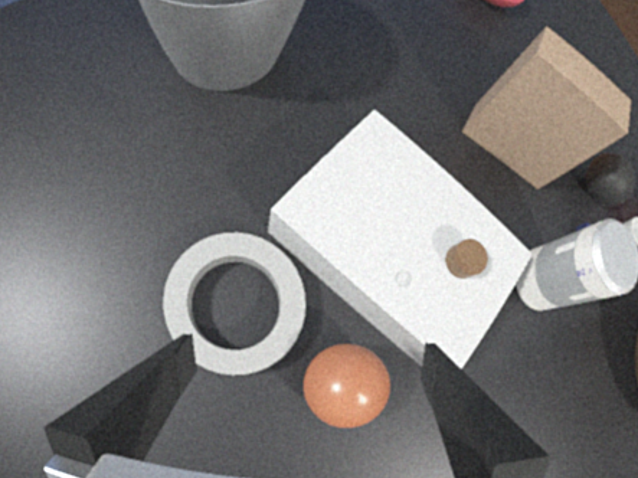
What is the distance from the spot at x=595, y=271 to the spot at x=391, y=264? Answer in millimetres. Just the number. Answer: 170
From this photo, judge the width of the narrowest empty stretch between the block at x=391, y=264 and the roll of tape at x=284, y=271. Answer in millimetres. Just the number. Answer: 10
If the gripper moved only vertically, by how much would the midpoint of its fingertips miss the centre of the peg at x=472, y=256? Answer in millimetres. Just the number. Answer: 158
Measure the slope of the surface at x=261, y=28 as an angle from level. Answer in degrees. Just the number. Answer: 83
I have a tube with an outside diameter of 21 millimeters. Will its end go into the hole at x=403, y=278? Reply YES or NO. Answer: NO.
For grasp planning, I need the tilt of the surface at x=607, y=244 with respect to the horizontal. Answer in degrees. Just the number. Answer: 1
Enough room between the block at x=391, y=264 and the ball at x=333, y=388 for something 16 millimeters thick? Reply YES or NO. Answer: YES.
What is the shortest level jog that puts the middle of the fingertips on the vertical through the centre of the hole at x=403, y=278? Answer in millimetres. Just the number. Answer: 107
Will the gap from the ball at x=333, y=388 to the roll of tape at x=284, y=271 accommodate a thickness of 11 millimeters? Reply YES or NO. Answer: YES.
